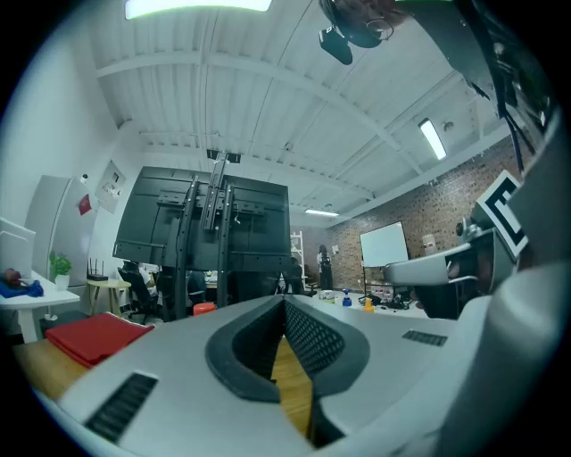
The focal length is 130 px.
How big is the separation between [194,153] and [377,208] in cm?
492.8

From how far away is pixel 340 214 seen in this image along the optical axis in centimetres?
515.1

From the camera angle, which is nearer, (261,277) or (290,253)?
(290,253)

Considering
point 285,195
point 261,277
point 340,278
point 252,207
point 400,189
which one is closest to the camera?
point 252,207

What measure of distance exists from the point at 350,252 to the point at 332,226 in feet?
4.809

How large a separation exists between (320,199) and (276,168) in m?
2.220

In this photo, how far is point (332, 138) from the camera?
2099mm

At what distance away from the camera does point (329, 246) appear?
5570 millimetres

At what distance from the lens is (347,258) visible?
454.1 cm

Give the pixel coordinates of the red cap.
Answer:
(204, 307)

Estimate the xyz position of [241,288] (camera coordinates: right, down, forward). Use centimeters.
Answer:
(-47.8, 70.0, 135.5)

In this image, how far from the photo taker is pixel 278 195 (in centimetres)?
114.0

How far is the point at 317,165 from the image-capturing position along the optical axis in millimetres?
2814

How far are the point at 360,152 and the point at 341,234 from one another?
3.331m

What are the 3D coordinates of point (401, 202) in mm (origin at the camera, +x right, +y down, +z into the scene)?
(3219, -629, 2998)

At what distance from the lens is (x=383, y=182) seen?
3.322 meters

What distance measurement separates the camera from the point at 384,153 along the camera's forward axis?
7.563 ft

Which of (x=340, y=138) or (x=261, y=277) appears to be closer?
(x=261, y=277)
